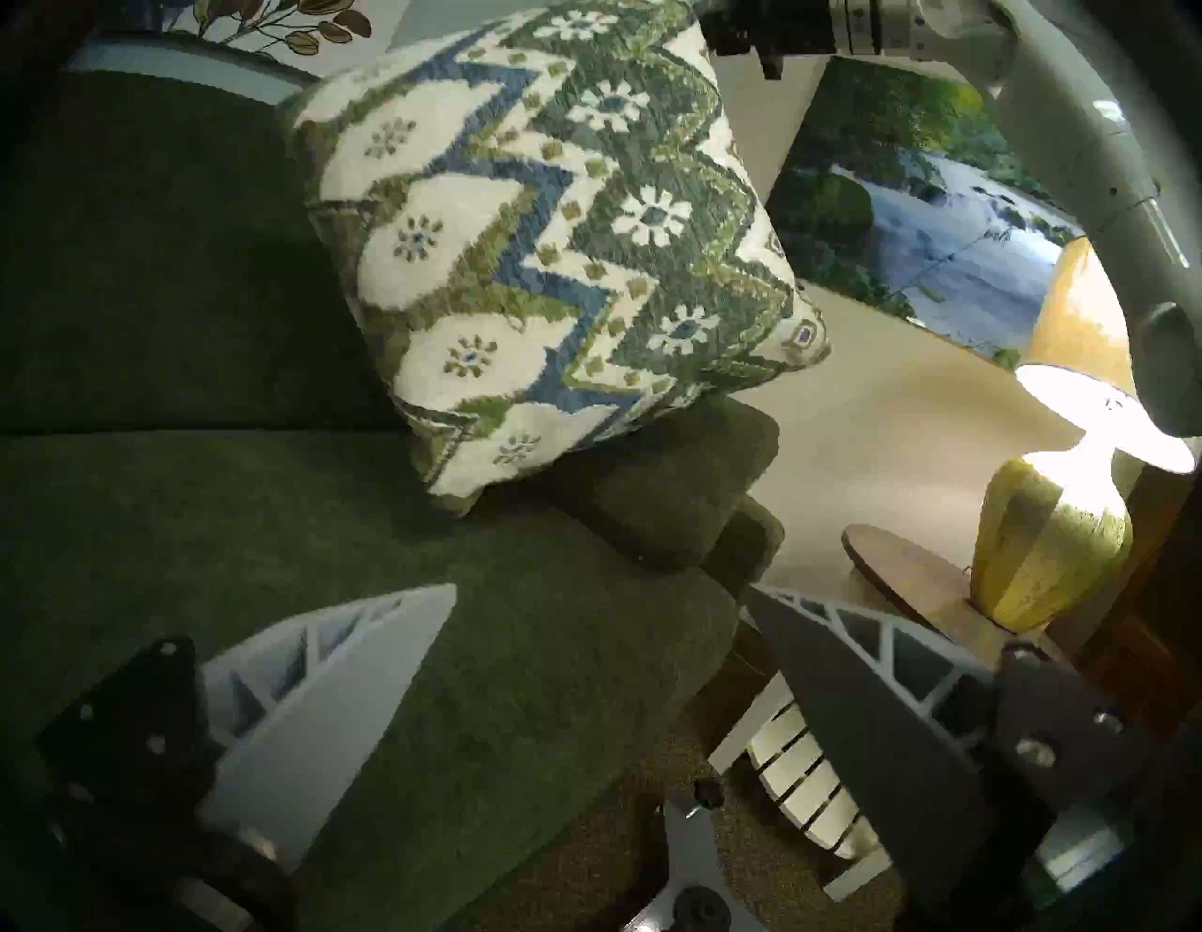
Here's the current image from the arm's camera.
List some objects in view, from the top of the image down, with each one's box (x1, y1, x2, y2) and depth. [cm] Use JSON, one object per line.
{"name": "waterfall landscape picture", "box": [767, 58, 1082, 368], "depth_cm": 124.1}
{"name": "round wooden side table", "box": [842, 524, 1065, 667], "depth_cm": 80.8}

